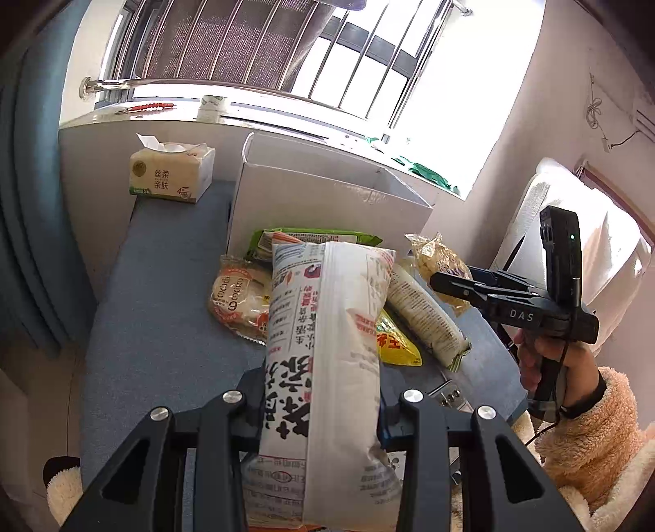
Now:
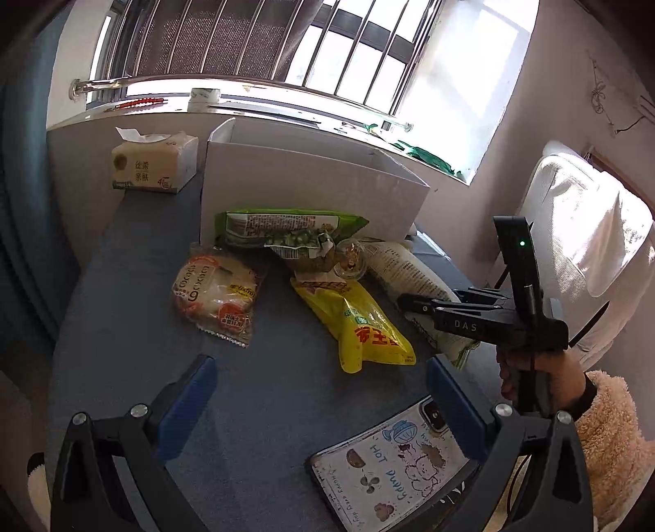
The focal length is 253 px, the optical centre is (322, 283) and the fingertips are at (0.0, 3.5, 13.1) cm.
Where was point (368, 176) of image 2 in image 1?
[381, 199]
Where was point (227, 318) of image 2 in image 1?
[264, 326]
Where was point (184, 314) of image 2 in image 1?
[224, 322]
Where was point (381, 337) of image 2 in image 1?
[395, 342]
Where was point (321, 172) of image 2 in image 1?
[344, 195]
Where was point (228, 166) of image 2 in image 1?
[260, 186]
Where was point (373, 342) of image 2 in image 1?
[388, 347]
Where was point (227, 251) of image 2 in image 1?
[257, 265]
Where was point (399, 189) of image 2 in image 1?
[407, 211]
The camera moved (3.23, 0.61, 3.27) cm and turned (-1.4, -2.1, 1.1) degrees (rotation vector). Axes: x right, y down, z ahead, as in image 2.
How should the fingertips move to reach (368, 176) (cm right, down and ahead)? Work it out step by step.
Match in image 1: (381, 199)
Lens distortion: small
Corrected for the turn = (381, 199) rotated by (1.4, 2.1, -1.1) degrees = (390, 190)
Shift in x = 390 - 368 = 22 px
Pixels from centre = 390 - 322 = 68 px
Depth = (focal length · move right - pixels from centre · move ahead) / shift = (253 · 3.23 - 68 · 3.27) / 22 = (817.19 - 222.36) / 22 = 594.83 / 22 = 27.0 cm
Right of the camera ≈ 5.3 cm
Down from the camera ≈ -12.4 cm
Offset = (right, down, depth) - fingertips = (5.3, -12.4, 27.0) - (0.0, 3.5, 13.1) = (5.3, -15.9, 13.9) cm
Between the fingers? no
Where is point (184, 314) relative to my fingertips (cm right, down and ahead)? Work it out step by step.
Match in image 1: (224, 322)
Lens distortion: too large to triangulate
Depth ≈ 18.2 cm
Right of the camera ≈ -11.2 cm
Down from the camera ≈ 2.5 cm
Offset = (right, down, depth) - fingertips = (-11.2, 2.5, 18.2) - (0.0, 3.5, 13.1) = (-11.2, -1.0, 5.1) cm
Between the fingers? no
